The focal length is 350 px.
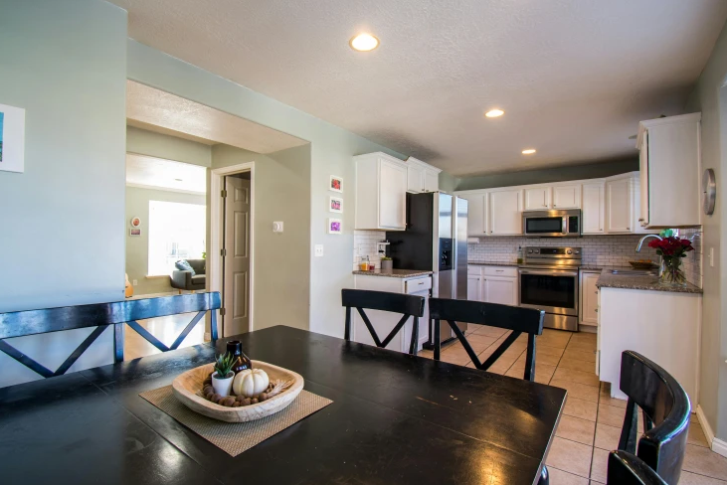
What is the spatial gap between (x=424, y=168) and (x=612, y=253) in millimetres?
3166

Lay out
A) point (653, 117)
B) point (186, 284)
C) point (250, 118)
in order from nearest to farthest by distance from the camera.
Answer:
point (250, 118) < point (653, 117) < point (186, 284)

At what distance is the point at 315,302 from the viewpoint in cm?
342

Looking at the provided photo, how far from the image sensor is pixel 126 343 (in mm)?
4033

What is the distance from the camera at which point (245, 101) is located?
8.98ft

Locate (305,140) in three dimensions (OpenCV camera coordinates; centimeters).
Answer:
(-55, -96, 331)

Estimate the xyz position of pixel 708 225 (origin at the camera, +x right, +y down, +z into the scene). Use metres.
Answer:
(2.25, -0.11, 2.37)

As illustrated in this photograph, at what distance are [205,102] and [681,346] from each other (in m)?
3.83

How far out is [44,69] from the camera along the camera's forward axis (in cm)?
161

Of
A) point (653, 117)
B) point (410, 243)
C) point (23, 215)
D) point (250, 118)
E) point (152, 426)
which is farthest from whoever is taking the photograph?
point (410, 243)

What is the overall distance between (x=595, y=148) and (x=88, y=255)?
523cm

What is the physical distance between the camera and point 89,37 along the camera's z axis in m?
1.75

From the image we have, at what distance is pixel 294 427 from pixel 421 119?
3129 mm

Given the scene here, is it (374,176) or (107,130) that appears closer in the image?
(107,130)

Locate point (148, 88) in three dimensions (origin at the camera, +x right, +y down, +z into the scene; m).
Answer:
(-1.36, -0.97, 2.19)

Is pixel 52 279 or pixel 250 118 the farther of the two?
pixel 250 118

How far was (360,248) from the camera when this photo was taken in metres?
4.09

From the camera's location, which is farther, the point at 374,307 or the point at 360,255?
the point at 360,255

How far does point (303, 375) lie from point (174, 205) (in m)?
8.54

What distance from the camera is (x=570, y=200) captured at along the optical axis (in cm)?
533

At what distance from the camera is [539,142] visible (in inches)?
166

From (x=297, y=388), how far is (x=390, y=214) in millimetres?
3108

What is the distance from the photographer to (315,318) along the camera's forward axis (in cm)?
342
